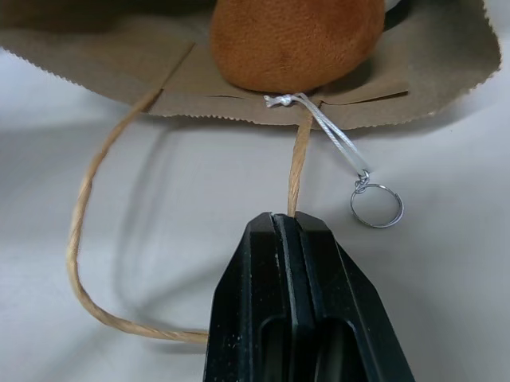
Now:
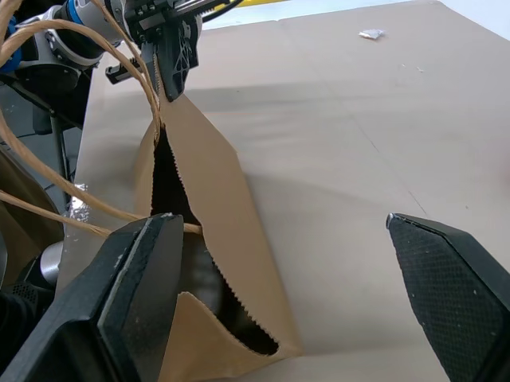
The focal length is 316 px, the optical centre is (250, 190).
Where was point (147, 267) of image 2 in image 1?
on the gripper
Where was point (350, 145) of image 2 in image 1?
out of view
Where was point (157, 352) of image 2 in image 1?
on the gripper
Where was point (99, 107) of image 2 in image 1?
out of view
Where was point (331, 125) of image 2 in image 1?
out of view
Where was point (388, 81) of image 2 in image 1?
out of view
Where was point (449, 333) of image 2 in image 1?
on the gripper
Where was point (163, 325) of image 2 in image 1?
on the gripper
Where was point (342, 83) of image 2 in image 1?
out of view
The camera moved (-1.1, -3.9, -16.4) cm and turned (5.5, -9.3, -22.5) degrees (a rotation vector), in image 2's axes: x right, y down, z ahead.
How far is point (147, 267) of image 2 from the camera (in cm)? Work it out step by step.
In image 1: it moves with the camera, so can't triangulate
Depth ≈ 6.8 cm
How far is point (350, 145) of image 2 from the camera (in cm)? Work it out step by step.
In image 1: out of view, so can't triangulate
Depth ≈ 38.3 cm
